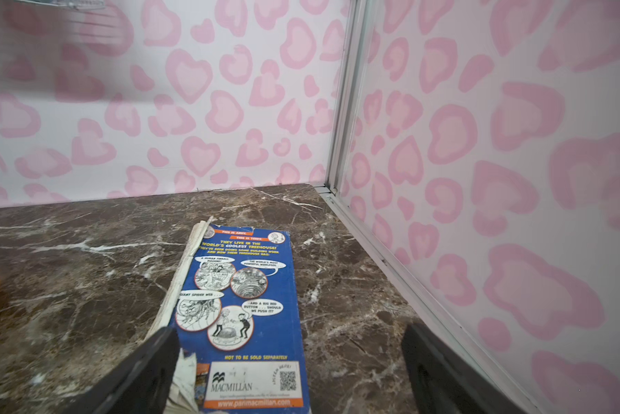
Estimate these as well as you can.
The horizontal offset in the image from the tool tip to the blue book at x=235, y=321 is 1.8 inches left.
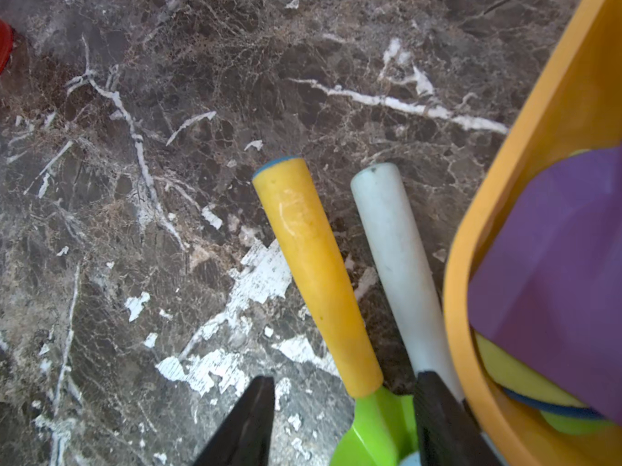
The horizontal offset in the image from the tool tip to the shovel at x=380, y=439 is 0.7 inches right.
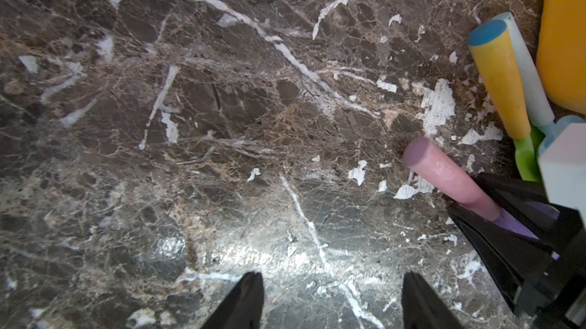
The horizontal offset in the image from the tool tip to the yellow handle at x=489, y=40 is 4.2 inches right.
